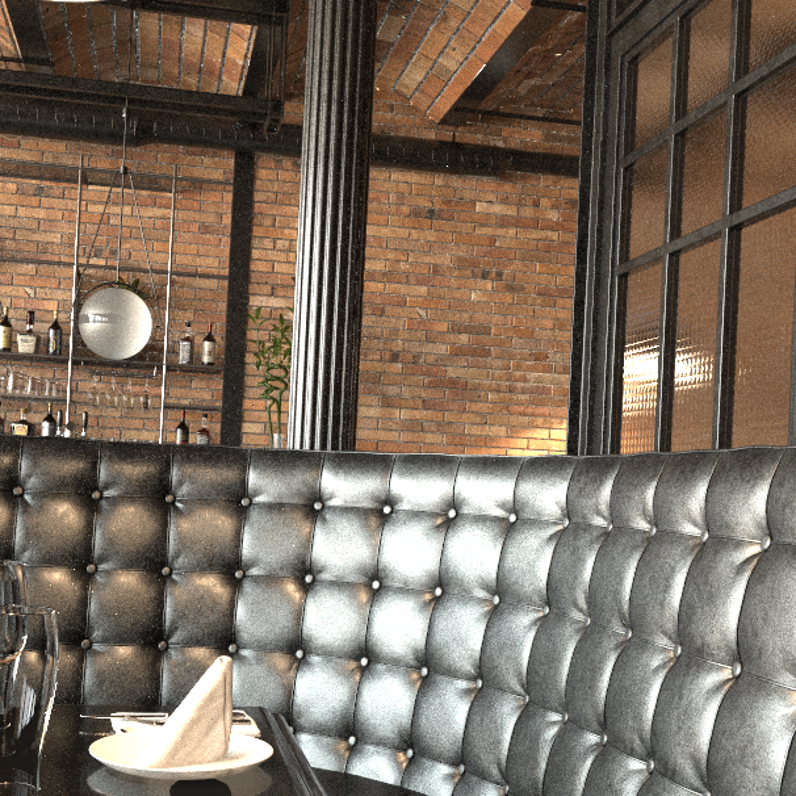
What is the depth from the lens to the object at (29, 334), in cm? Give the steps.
Edges: (30, 309), (29, 354)
Actual size parallel to the image plane ≈ 27.9 cm
Apparent size = √((30 - 29)² + (354 - 309)²) = 45 px
Focal length ≈ 1160 px
Depth = focal length · actual size / apparent size = 1160 · 27.9 / 45 = 719.2 cm
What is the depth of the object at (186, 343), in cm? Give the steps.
Edges: (187, 322), (186, 365)
Actual size parallel to the image plane ≈ 27.5 cm
Apparent size = √((187 - 186)² + (365 - 322)²) = 43 px
Depth = focal length · actual size / apparent size = 1160 · 27.5 / 43 = 741.9 cm
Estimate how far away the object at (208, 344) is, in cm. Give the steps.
Edges: (210, 323), (208, 366)
Actual size parallel to the image plane ≈ 27.5 cm
Apparent size = √((210 - 208)² + (366 - 323)²) = 43 px
Depth = focal length · actual size / apparent size = 1160 · 27.5 / 43 = 741.9 cm
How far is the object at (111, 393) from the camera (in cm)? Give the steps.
Edges: (111, 375), (114, 408)
Actual size parallel to the image plane ≈ 20.7 cm
Apparent size = √((114 - 111)² + (408 - 375)²) = 33 px
Depth = focal length · actual size / apparent size = 1160 · 20.7 / 33 = 727.6 cm
